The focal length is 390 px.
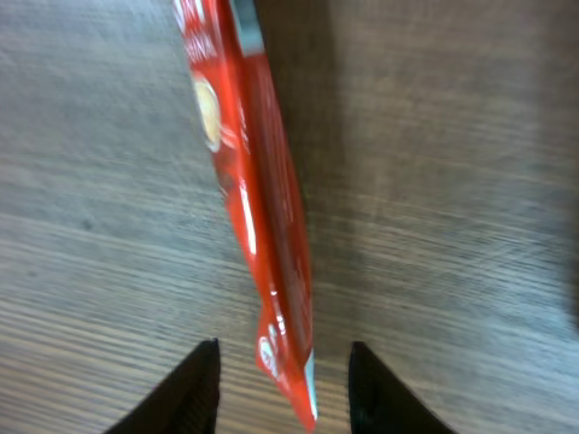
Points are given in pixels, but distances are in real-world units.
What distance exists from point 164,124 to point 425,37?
2.87 inches

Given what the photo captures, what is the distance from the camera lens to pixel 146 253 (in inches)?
5.42

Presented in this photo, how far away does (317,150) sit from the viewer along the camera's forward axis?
10.7cm

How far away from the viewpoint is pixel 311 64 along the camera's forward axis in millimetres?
97

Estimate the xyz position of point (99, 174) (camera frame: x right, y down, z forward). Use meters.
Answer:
(-0.062, -0.014, 0.126)

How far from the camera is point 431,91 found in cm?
9.4

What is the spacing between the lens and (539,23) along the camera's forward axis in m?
0.08

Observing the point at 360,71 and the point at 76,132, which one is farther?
the point at 76,132

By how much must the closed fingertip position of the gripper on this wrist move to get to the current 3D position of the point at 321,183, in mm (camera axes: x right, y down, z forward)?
(11, -44, 17)

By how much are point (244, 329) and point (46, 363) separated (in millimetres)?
111

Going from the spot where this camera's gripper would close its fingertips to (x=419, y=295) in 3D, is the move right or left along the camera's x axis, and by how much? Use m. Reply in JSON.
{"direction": "right", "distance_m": 0.042}

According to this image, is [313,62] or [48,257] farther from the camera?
[48,257]

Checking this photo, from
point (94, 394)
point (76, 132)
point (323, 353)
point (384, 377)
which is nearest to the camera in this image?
point (384, 377)

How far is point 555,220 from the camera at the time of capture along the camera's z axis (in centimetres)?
10.2

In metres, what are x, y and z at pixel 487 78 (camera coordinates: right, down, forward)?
(0.046, -0.032, 0.091)

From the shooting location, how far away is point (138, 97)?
0.364ft

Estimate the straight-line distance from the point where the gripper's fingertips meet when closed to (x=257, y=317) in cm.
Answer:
4.7

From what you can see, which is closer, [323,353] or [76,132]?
[76,132]

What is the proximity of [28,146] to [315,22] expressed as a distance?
0.10 metres

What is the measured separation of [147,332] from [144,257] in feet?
0.12

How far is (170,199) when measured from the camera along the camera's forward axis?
0.12 m

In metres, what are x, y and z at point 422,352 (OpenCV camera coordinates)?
(0.045, 0.046, 0.132)

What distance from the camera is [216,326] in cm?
14.6

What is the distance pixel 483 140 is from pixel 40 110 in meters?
0.13

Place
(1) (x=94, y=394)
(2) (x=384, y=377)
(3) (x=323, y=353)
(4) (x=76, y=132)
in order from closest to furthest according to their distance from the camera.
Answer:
(2) (x=384, y=377) → (4) (x=76, y=132) → (3) (x=323, y=353) → (1) (x=94, y=394)

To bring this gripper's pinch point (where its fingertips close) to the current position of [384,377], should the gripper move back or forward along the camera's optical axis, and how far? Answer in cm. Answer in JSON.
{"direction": "back", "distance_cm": 2.2}

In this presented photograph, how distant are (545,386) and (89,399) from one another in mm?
195
